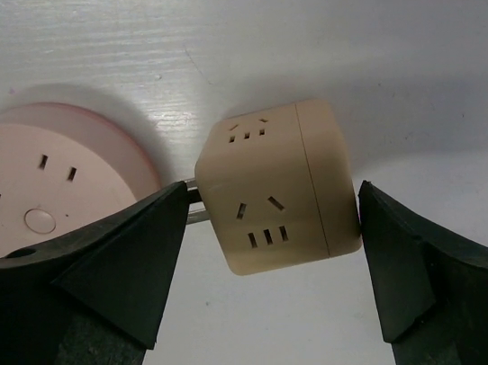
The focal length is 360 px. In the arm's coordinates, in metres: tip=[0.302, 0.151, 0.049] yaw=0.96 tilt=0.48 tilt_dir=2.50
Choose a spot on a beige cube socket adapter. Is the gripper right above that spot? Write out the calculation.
Beige cube socket adapter: pixel (274, 174)
Where the gripper would land: (271, 192)
Error right in the picture ≈ 0.002 m
Error up in the picture ≈ 0.017 m
Picture right, in the arm's axes = (cos(yaw), sin(yaw)) = (cos(0.96), sin(0.96)) = (0.574, 0.819)
Picture up, in the arm's axes = (-sin(yaw), cos(yaw)) = (-0.819, 0.574)
Move = error right × picture right + error up × picture up = 0.002 × (0.574, 0.819) + 0.017 × (-0.819, 0.574) = (-0.013, 0.011) m
Goal = tip + move = (0.302, 0.151) + (-0.013, 0.011) = (0.289, 0.162) m
Length of the move = √((-0.013)² + 0.011²) = 0.017 m
Lined up (within 0.02 m)? 0.017 < 0.02, so yes
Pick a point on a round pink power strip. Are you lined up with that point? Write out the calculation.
Round pink power strip: pixel (66, 168)
Where the gripper would land: (271, 192)
Error right in the picture ≈ -0.091 m
Error up in the picture ≈ 0.007 m
Picture right, in the arm's axes = (cos(yaw), sin(yaw)) = (cos(0.96), sin(0.96)) = (0.574, 0.819)
Picture up, in the arm's axes = (-sin(yaw), cos(yaw)) = (-0.819, 0.574)
Move = error right × picture right + error up × picture up = -0.091 × (0.574, 0.819) + 0.007 × (-0.819, 0.574) = (-0.058, -0.071) m
Goal = tip + move = (0.302, 0.151) + (-0.058, -0.071) = (0.244, 0.080) m
Length of the move = √((-0.058)² + (-0.071)²) = 0.092 m
Lined up (within 0.02 m)? 0.092 ≥ 0.02, so no
